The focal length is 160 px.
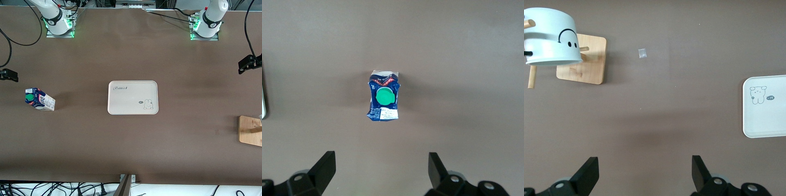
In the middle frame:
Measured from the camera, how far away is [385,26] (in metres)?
0.435

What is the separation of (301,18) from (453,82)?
0.470 m

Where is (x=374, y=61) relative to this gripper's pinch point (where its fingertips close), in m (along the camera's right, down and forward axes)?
(-0.048, -0.168, 0.298)

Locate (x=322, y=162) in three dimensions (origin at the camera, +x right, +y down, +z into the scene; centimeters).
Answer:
(-5.7, 5.2, 12.5)

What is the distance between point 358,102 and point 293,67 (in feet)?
0.709

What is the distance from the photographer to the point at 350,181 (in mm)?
589

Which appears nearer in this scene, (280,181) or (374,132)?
(374,132)

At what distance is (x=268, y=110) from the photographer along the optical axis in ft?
1.651

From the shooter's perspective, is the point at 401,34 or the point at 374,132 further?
the point at 374,132

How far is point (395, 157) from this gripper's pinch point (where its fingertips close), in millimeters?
421

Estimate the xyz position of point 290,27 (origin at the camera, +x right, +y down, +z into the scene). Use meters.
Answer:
(-0.286, -0.198, 0.433)

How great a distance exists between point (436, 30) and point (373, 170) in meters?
0.512

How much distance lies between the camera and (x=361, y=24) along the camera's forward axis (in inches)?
17.03

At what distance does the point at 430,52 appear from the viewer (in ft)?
1.495

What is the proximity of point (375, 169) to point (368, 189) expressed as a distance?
0.098 meters

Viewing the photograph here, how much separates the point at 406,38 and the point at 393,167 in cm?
43.7

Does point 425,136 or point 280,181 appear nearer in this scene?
point 425,136

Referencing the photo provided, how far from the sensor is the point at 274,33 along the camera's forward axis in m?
0.437

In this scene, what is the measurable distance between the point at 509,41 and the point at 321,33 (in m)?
0.534

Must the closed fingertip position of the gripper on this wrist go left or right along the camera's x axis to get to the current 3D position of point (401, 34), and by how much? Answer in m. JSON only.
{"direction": "right", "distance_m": 0.031}

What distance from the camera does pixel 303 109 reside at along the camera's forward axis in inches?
19.80

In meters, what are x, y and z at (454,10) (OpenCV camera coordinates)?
(0.164, -0.240, 0.425)

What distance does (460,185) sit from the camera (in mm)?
98

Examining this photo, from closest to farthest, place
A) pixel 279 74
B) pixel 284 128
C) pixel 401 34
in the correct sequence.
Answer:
pixel 401 34, pixel 279 74, pixel 284 128

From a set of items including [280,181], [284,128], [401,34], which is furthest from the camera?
[280,181]

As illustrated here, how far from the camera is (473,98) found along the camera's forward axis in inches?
19.58

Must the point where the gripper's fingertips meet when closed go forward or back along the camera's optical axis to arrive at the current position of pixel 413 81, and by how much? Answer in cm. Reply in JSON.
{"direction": "forward", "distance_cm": 31.6}
